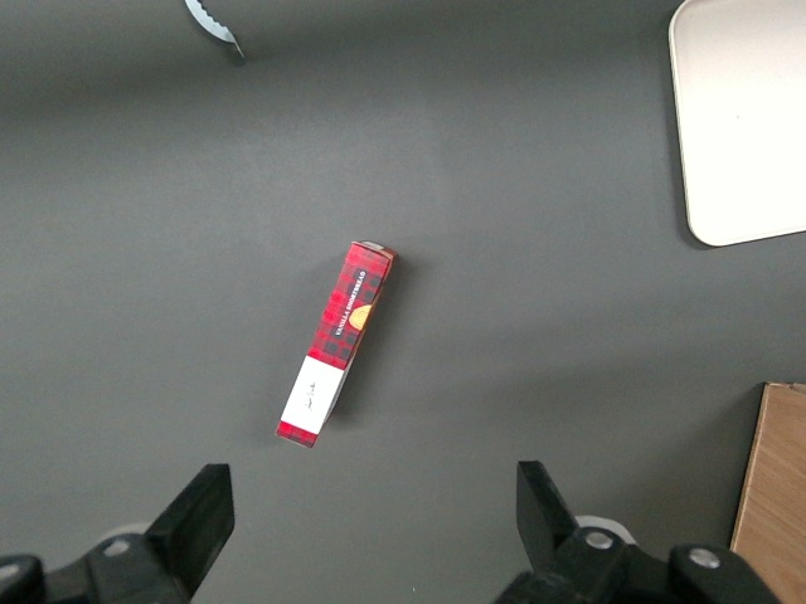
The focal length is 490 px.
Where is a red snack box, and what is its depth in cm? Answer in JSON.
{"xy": [335, 342], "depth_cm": 47.6}
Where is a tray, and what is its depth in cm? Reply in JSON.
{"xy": [742, 127], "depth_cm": 51.8}
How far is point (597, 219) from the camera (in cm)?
53.5
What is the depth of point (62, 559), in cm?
65.1
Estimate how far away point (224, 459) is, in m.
0.621
